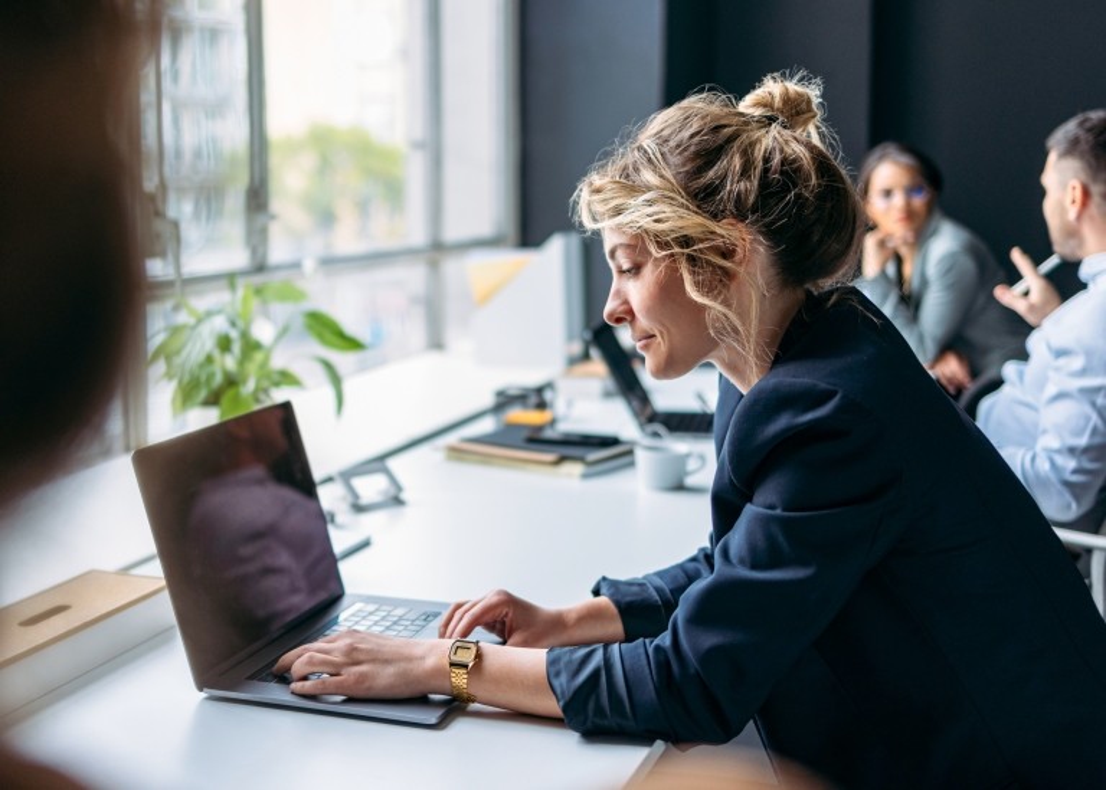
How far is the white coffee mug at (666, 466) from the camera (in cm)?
226.2
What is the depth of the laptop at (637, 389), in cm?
280.1
